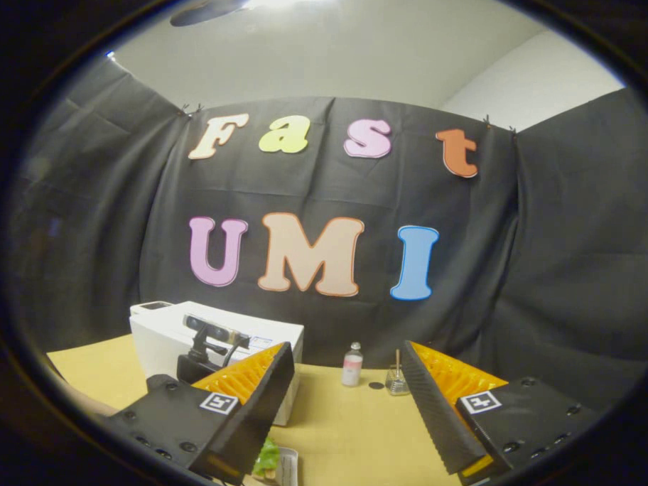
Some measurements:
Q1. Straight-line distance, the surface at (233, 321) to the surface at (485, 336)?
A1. About 1.016 m.

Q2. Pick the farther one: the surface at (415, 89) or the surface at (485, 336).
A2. The surface at (415, 89).

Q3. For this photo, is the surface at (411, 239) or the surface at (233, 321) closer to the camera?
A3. The surface at (233, 321).

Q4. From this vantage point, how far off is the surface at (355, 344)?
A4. About 0.690 m.

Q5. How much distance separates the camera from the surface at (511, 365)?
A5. About 0.542 m.

